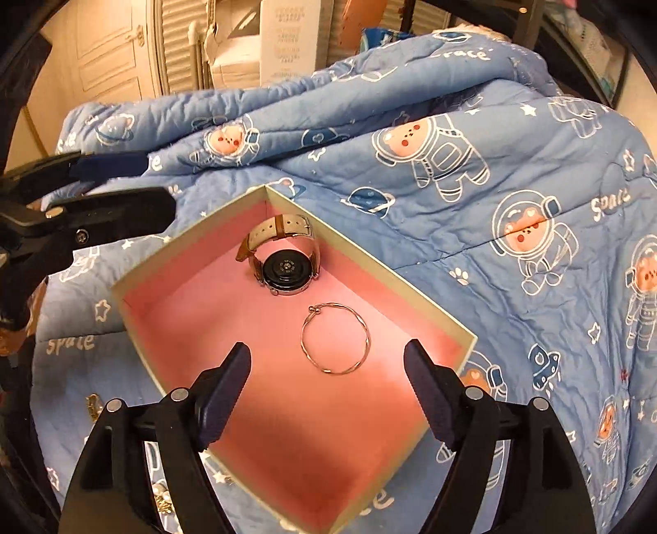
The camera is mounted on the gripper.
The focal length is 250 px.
How far back is the watch seen at (287, 263) relative to the pink-lined box seen at (431, 312), as seen by the camera? Tell me briefly.
=> The watch seen at (287, 263) sits 4.9 centimeters further back.
How far back is the surface at (281, 415) relative to the surface at (437, 408), as seen by the camera? Tell me briefly.
=> The surface at (281, 415) sits 7.2 centimeters further back.
How far back is the surface at (249, 84) relative to the blue quilt seen at (513, 172), as seen by the camera? Tell me briefly.
=> The surface at (249, 84) sits 63.4 centimeters further back.
Guess how far the surface at (527, 330) is from the lens. Tell me briefly.
=> About 19.1 centimeters.
Depth estimate for the surface at (350, 99), please. Tell me briefly.
=> Depth: 20.9 centimeters.
Distance from camera to the surface at (508, 340): does it exceed 40 centimeters?
=> no
What's the camera depth reading for the surface at (235, 235)? Tell me briefly.
=> The camera is 20.7 centimeters from the surface at (235, 235).
